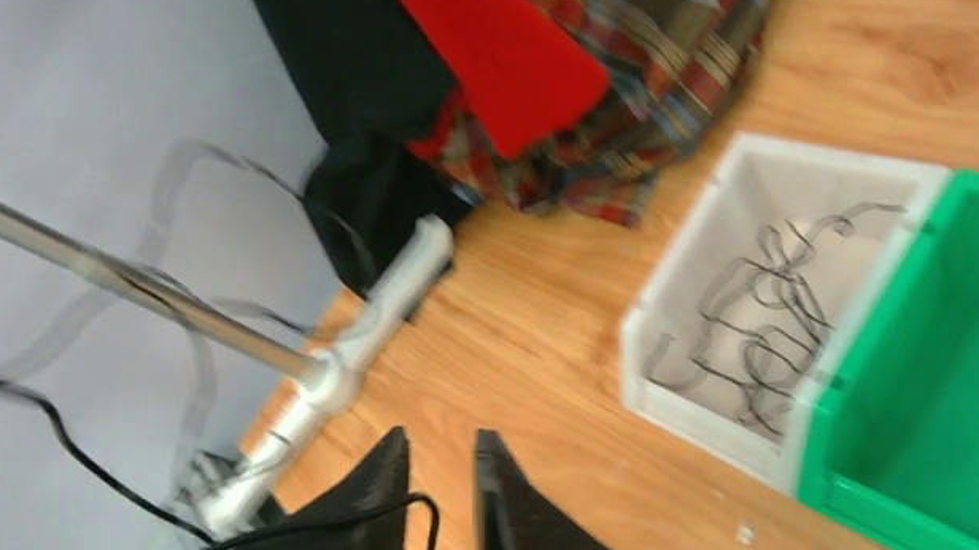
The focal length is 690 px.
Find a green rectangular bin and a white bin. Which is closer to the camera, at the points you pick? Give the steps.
Green rectangular bin: pixel (976, 461), depth ≈ 35.0 cm
White bin: pixel (784, 180), depth ≈ 41.5 cm
Comparison: 35.0 < 41.5
Answer: green rectangular bin
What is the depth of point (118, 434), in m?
0.698
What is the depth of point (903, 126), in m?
0.439
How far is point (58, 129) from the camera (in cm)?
55.2
